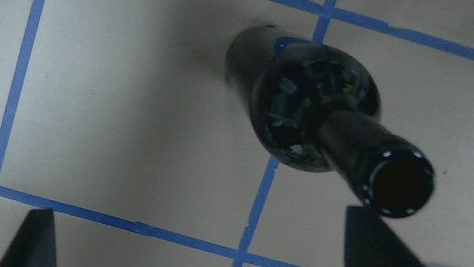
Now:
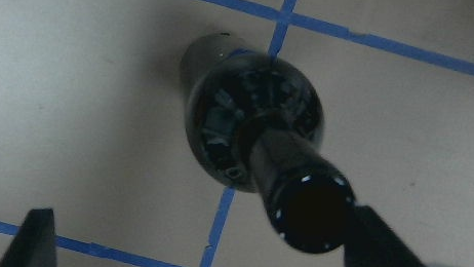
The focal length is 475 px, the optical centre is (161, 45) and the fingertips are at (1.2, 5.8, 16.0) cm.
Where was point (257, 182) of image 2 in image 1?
[333, 160]
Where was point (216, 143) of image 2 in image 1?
[283, 126]
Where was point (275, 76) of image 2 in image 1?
[335, 65]
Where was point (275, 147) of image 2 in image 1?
[350, 129]
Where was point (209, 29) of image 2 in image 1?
[254, 21]
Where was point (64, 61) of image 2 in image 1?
[115, 50]
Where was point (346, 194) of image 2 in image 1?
[424, 166]
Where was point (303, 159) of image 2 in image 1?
[381, 137]
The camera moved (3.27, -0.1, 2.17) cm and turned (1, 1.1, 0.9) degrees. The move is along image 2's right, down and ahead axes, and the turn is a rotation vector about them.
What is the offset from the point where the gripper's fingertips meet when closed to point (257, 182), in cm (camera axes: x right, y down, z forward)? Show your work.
Match in image 1: (333, 160)
Lens distortion: small
Corrected for the turn = (333, 160) rotated by (-1, -1.1, -0.9) degrees = (325, 165)
Shift in x = 325 - 257 = 68 px
Pixels from centre = 325 - 161 = 164 px
Depth = (focal length × move right - pixels from centre × move ahead) / shift = (475 × 3.27 - 164 × 2.17) / 68 = (1553.25 - 355.88) / 68 = 1197.37 / 68 = 17.6 cm
Right of the camera = (x - centre x) × depth / focal length = (257 - 161) × 17.6 / 475 = 3.6 cm
Down from the camera = (y - centre y) × depth / focal length = (182 - 45) × 17.6 / 475 = 5.1 cm
From the fingertips = (right, down, depth) - fingertips = (3.6, 5.1, 17.6) - (1.2, 5.8, 16.0) = (2.4, -0.7, 1.6) cm
Would the fingertips close on that exact spot? no
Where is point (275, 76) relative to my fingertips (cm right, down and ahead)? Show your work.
Match in image 1: (335, 65)
Lens distortion: small
Corrected for the turn = (335, 65) rotated by (-1, -1.1, -0.9) degrees = (325, 70)
Shift in x = 325 - 275 = 50 px
Pixels from centre = 325 - 161 = 164 px
Depth = (focal length × move right - pixels from centre × move ahead) / shift = (475 × 3.27 - 164 × 2.17) / 50 = (1553.25 - 355.88) / 50 = 1197.37 / 50 = 23.9 cm
Right of the camera = (x - centre x) × depth / focal length = (275 - 161) × 23.9 / 475 = 5.7 cm
Down from the camera = (y - centre y) × depth / focal length = (76 - 45) × 23.9 / 475 = 1.6 cm
From the fingertips = (right, down, depth) - fingertips = (5.7, 1.6, 23.9) - (1.2, 5.8, 16.0) = (4.5, -4.2, 7.9) cm
Would the fingertips close on that exact spot? no
